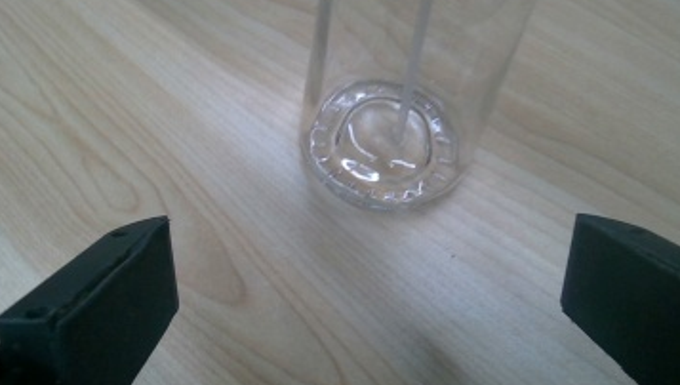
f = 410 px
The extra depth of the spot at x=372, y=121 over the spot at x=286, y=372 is 4.7 centimetres.
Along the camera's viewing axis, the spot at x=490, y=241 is 14.3 centimetres out.
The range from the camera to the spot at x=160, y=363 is 11.6 centimetres.
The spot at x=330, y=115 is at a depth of 16.5 centimetres.
